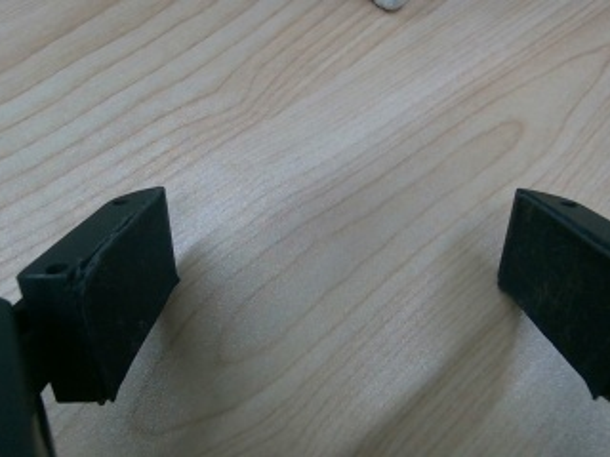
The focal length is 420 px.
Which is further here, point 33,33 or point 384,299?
point 33,33

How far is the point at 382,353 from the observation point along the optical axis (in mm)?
94

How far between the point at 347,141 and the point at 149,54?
6.9 cm

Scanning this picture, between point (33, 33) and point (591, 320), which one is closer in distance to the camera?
point (591, 320)

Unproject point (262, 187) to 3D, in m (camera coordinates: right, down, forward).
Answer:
(-0.011, -0.011, 0.112)

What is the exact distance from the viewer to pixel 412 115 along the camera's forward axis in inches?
4.77

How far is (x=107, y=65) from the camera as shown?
0.13 m

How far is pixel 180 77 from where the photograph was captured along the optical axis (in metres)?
0.13

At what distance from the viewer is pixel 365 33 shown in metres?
0.13

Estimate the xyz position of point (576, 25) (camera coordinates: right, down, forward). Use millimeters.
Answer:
(91, -68, 136)

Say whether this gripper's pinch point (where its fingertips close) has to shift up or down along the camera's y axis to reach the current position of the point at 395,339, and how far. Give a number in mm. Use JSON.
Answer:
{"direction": "down", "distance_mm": 30}

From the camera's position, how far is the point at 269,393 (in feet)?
0.30

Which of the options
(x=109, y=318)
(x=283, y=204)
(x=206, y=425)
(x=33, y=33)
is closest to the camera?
(x=109, y=318)

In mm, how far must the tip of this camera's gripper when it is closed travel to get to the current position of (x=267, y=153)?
25

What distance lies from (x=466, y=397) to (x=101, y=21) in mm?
153

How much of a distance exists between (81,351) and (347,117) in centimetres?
9.1

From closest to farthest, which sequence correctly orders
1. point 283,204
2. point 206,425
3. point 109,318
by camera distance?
point 109,318
point 206,425
point 283,204

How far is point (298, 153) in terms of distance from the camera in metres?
0.12

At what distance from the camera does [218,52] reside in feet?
0.43

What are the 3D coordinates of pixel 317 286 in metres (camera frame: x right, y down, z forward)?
(0.003, 0.014, 0.101)

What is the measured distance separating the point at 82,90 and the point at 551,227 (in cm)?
12.9

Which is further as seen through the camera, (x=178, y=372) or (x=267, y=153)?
(x=267, y=153)

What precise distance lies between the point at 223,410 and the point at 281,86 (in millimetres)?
90

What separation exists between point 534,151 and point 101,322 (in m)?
0.12

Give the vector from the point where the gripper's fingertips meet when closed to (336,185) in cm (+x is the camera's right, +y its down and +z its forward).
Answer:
(0.2, -0.7, 0.4)

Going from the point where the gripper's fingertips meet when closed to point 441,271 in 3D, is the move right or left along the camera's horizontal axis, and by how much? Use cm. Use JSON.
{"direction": "right", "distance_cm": 2.7}

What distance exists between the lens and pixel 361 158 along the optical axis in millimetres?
115
